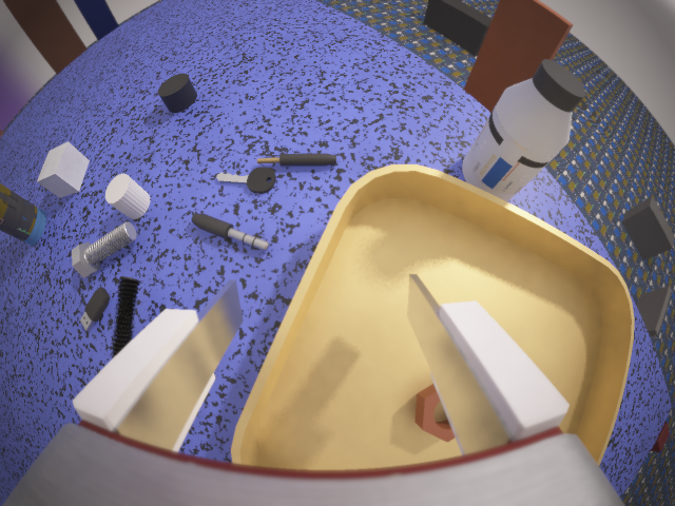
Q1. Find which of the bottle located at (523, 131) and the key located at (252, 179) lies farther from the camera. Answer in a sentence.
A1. Between the bottle located at (523, 131) and the key located at (252, 179), the one lying at greater depth is the key.

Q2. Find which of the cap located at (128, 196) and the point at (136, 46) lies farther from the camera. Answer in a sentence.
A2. Between the cap located at (128, 196) and the point at (136, 46), the one lying at greater depth is the point at (136, 46).

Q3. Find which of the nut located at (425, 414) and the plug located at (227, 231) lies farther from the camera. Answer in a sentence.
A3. Between the nut located at (425, 414) and the plug located at (227, 231), the one lying at greater depth is the plug.

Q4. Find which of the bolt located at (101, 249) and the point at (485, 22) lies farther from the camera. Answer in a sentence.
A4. Between the bolt located at (101, 249) and the point at (485, 22), the one lying at greater depth is the point at (485, 22).

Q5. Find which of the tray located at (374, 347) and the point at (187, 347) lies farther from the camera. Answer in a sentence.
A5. Between the tray located at (374, 347) and the point at (187, 347), the one lying at greater depth is the tray located at (374, 347).

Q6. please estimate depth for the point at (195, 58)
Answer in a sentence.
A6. The z-distance from the camera to the point at (195, 58) is 25.3 centimeters.

